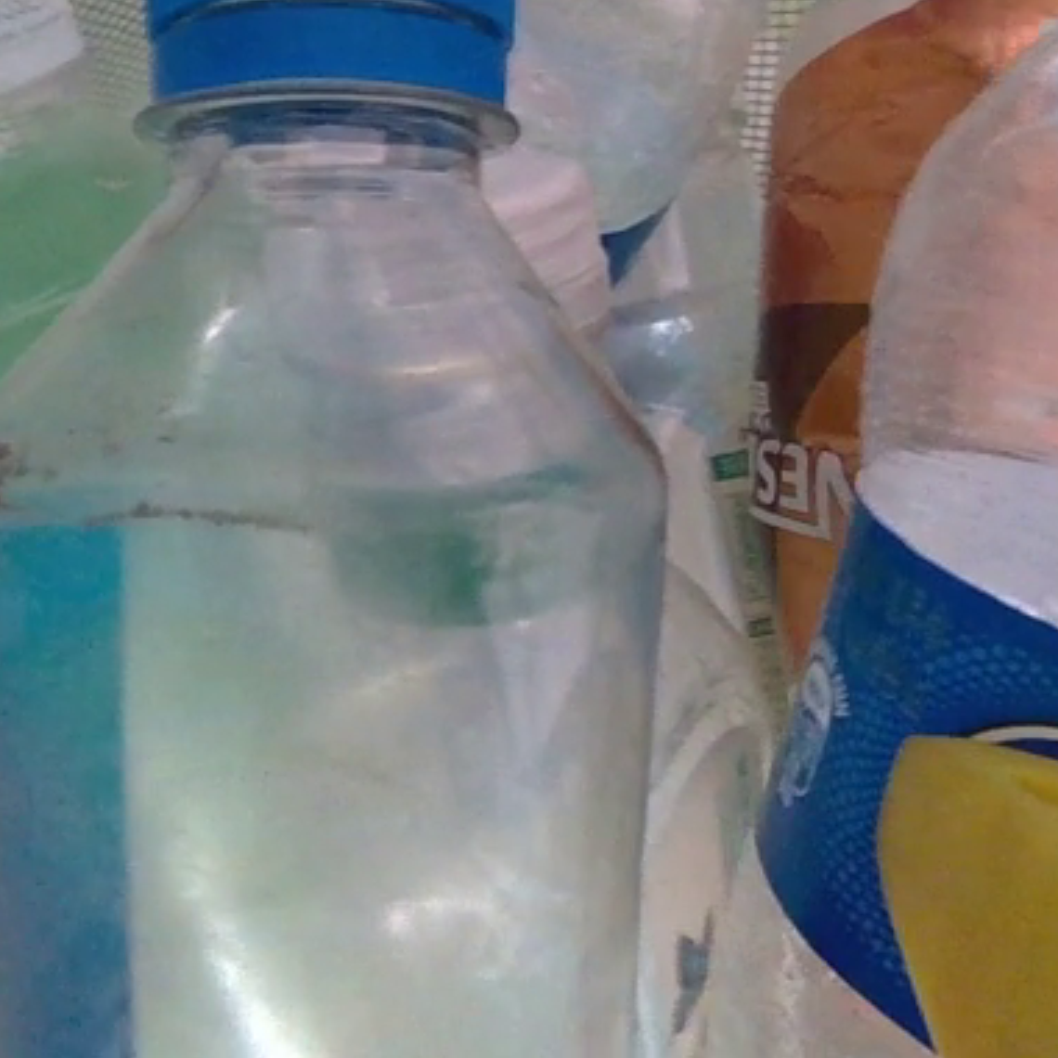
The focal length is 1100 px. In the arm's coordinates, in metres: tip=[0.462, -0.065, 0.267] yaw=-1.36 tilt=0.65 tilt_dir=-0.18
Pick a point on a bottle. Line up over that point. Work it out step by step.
Bottle: at (293, 544)
Where the gripper would land: (434, 798)
Error right in the image ≈ -0.017 m
Error up in the image ≈ 0.021 m
Image right, in the arm's axes = (cos(yaw), sin(yaw)) = (cos(-1.36), sin(-1.36)) = (0.209, -0.978)
Image up, in the arm's axes = (-sin(yaw), cos(yaw)) = (0.978, 0.209)
Move = error right × image right + error up × image up = -0.017 × (0.209, -0.978) + 0.021 × (0.978, 0.209) = (0.017, 0.021) m
Goal = tip + move = (0.462, -0.065) + (0.017, 0.021) = (0.479, -0.044) m
Length of the move = √(0.017² + 0.021²) = 0.027 m
Lined up before moving (within 0.02 m)? 0.027 ≥ 0.02, so no
